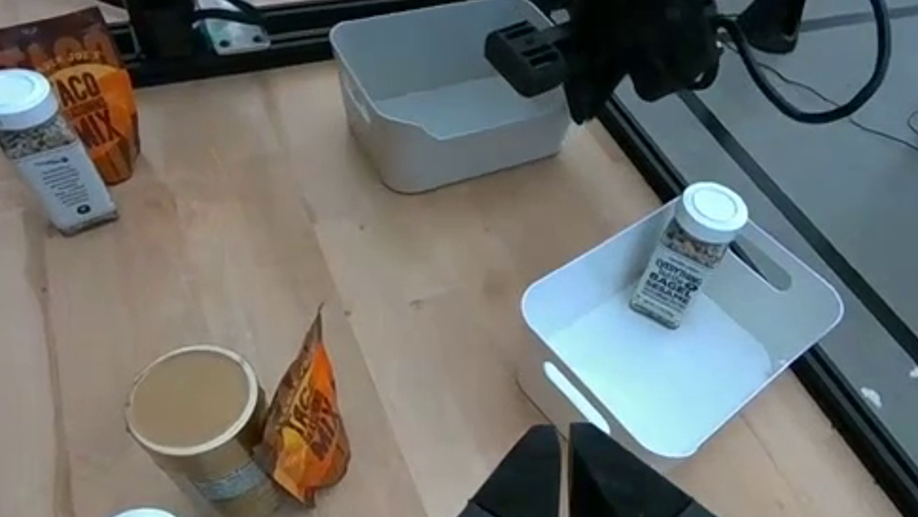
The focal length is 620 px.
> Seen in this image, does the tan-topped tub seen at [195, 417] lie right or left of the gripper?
left
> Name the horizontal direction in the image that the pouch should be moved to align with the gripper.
right
